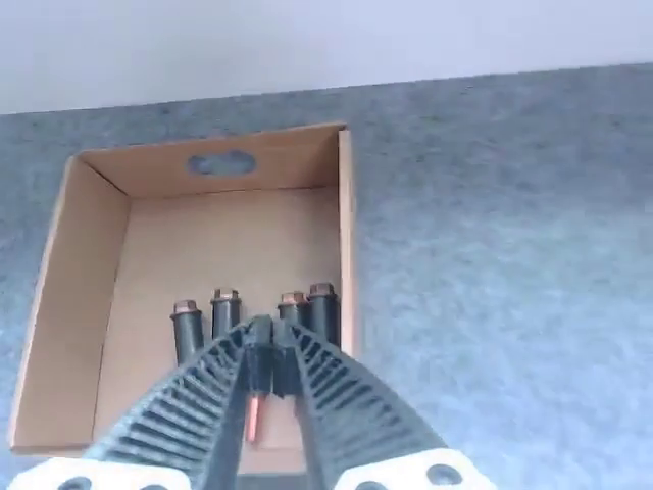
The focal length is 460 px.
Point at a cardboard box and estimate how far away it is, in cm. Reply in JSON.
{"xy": [150, 232], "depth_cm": 36.3}
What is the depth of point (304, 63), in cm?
35.5
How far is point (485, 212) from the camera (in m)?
0.319
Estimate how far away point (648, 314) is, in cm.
27.6
